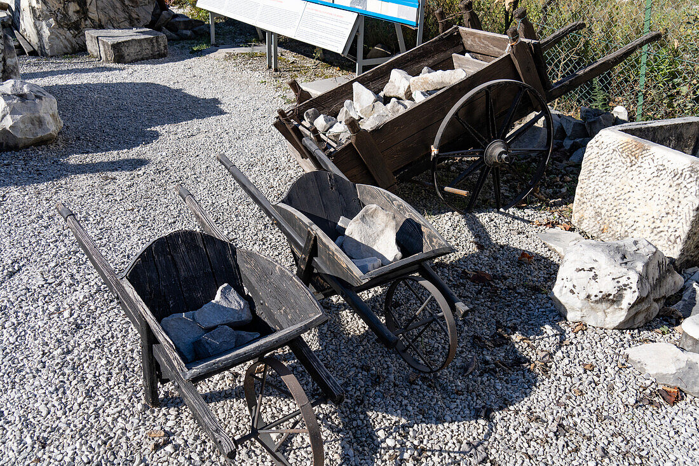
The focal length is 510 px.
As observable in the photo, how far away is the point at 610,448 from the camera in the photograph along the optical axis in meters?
2.70

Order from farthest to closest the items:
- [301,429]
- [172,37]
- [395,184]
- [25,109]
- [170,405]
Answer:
[172,37] → [25,109] → [395,184] → [170,405] → [301,429]

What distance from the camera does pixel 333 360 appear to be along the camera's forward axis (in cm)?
319

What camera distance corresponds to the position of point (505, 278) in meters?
3.95

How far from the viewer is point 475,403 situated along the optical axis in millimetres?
2924

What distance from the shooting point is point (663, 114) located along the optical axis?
591cm

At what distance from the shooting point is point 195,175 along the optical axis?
5430 millimetres

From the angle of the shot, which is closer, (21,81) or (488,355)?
(488,355)

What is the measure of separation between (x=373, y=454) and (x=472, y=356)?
97 centimetres

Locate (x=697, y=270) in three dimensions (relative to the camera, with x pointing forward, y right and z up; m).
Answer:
(3.76, 2.57, -0.28)

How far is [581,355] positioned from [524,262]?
1022 millimetres

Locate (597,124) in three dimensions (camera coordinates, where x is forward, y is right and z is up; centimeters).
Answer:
(573, 278, 122)

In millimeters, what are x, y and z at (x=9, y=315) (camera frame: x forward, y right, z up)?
(3426, -2287, -551)

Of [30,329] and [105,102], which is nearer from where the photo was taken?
[30,329]

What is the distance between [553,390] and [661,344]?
0.79 m

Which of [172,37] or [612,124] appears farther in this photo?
[172,37]

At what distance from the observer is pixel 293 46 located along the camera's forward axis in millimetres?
10195

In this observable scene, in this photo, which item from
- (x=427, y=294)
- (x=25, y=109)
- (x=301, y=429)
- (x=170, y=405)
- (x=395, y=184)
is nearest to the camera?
(x=301, y=429)

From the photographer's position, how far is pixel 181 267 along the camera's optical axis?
2.82 m

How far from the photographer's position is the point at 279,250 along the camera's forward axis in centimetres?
425

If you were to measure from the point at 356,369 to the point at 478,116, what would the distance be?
2.52 m

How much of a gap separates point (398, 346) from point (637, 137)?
8.37 feet

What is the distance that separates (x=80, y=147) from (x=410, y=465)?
5278mm
